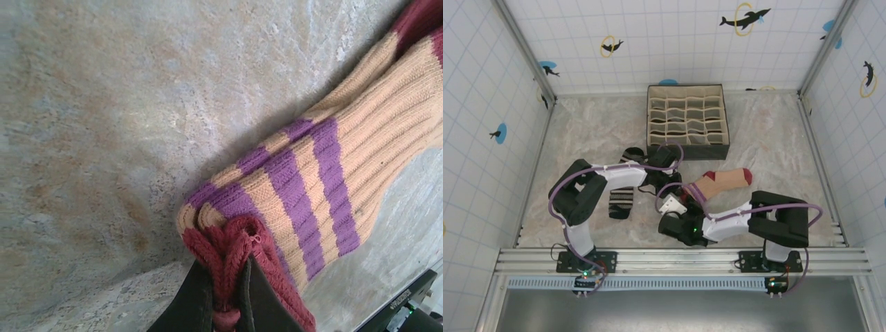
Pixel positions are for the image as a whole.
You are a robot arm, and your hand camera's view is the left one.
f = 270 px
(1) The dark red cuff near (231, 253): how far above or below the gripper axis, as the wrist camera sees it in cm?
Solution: 1.5 cm up
